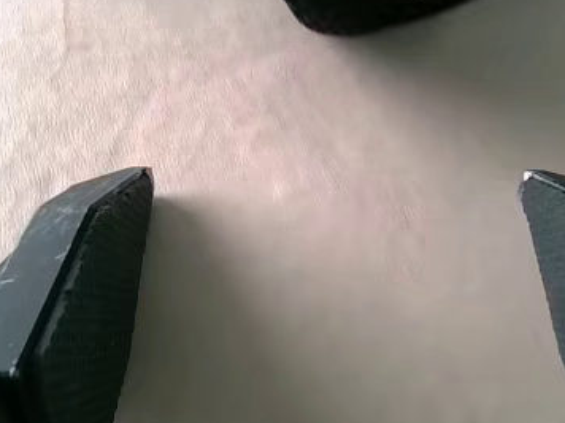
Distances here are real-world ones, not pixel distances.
d(point (294, 213), point (121, 357)):
38 mm.
direct distance point (538, 240)–point (516, 346):
17 mm.
sensor-to-point (121, 357) distance:
85 mm.
